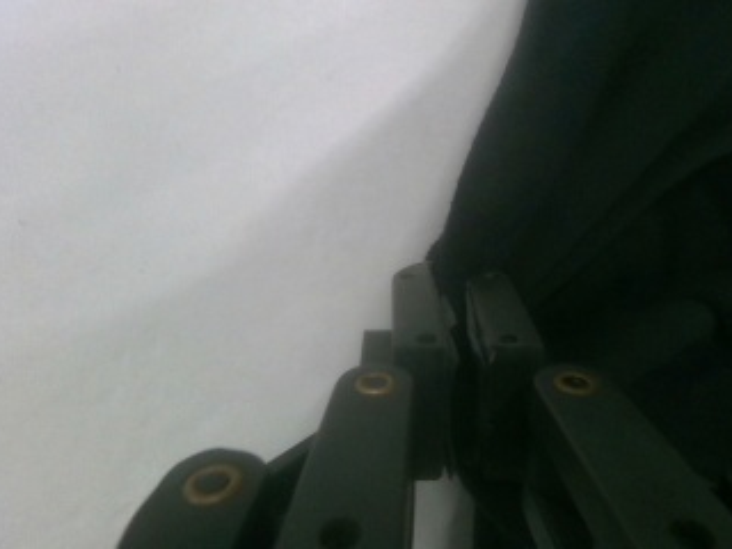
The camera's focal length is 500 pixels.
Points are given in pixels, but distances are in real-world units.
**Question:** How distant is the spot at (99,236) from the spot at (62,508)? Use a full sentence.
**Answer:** Between the spot at (62,508) and the spot at (99,236), the distance is 6.4 cm.

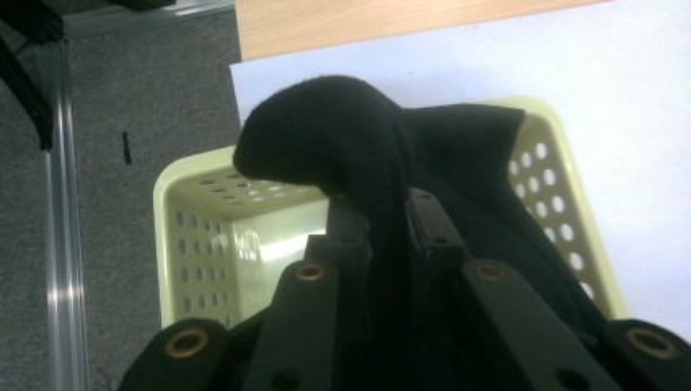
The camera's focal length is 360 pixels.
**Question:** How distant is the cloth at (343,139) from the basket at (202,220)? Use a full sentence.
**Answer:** Between the basket at (202,220) and the cloth at (343,139), the distance is 13.4 cm.

